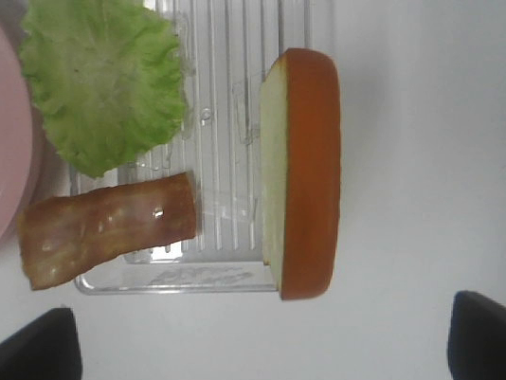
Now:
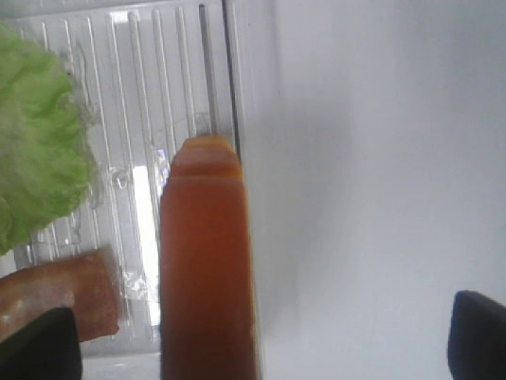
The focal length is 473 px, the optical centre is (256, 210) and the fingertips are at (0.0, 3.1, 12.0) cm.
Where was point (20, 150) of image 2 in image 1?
[135, 89]
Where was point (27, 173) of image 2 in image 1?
[138, 108]
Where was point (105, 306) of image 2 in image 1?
[187, 216]
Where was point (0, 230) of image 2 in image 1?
[115, 148]
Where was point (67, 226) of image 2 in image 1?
[162, 154]
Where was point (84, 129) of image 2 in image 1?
[183, 78]
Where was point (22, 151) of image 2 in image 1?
[136, 90]
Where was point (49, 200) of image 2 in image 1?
[152, 130]
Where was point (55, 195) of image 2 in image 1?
[156, 127]
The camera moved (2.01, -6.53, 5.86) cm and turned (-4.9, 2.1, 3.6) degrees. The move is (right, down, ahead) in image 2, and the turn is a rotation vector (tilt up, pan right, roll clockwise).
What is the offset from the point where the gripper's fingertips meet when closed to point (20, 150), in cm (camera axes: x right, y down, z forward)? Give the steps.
Match in image 1: (135, 89)
Lens distortion: small
Corrected for the turn = (135, 89) rotated by (4.9, -2.1, -3.6) degrees = (104, 52)
Shift in y = 52 - 150 = -98 px
Pixels from centre = 52 - 210 = -158 px
Depth = (focal length · move down - pixels from centre · move ahead) / shift = (473 · (-6.53) - (-158) · 5.86) / (-98) = (-3088.69 - (-925.88)) / (-98) = -2162.81 / (-98) = 22.1 cm
Right of the camera = (x - centre x) · depth / focal length = (20 - 256) · 22.1 / 473 = -11.0 cm
Down from the camera = (y - centre y) · depth / focal length = (150 - 210) · 22.1 / 473 = -2.8 cm
Offset = (right, down, depth) - fingertips = (-11.0, -2.8, 22.1) - (0.0, 3.1, 12.0) = (-11.0, -5.9, 10.1) cm
Between the fingers? no
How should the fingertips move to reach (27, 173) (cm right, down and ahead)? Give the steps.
Match in image 1: (138, 108)
Lens distortion: small
Corrected for the turn = (138, 108) rotated by (4.9, -2.1, -3.6) degrees = (109, 72)
Shift in y = 72 - 173 = -101 px
Pixels from centre = 72 - 210 = -138 px
Depth = (focal length · move down - pixels from centre · move ahead) / shift = (473 · (-6.53) - (-138) · 5.86) / (-101) = (-3088.69 - (-808.68)) / (-101) = -2280.01 / (-101) = 22.6 cm
Right of the camera ≈ -10.8 cm
Down from the camera ≈ -1.7 cm
Offset = (right, down, depth) - fingertips = (-10.8, -1.7, 22.6) - (0.0, 3.1, 12.0) = (-10.8, -4.8, 10.6) cm
Between the fingers? no
